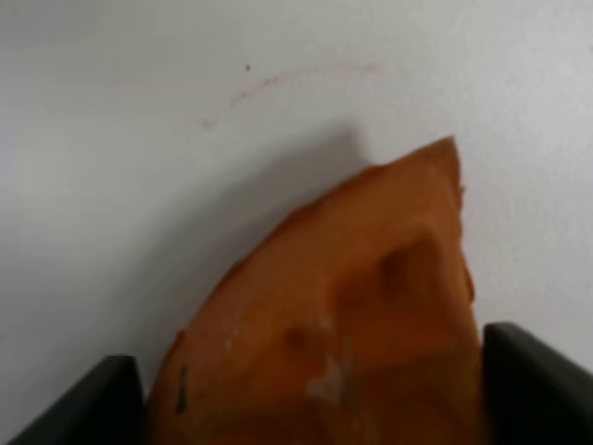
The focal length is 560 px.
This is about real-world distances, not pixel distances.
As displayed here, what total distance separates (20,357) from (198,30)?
7.3cm

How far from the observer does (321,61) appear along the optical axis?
4.31 inches

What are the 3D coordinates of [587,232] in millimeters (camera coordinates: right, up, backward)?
(63, -3, -123)

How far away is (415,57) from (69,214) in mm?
74

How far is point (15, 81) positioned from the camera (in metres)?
0.104

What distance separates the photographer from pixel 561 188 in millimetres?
121

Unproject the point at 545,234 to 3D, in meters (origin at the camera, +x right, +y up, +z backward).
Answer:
(0.054, -0.003, -0.122)

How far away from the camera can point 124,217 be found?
11.1 centimetres

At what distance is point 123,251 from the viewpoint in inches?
4.40

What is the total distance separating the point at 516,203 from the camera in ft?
0.394

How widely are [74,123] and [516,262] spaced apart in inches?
3.73

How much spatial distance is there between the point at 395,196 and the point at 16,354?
0.081m

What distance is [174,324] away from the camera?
0.115 metres

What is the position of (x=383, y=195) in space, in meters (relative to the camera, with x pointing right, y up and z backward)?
(0.014, 0.004, -0.092)

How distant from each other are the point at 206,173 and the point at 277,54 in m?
0.027

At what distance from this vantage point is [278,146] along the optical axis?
0.111 m

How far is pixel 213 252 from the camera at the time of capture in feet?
0.372
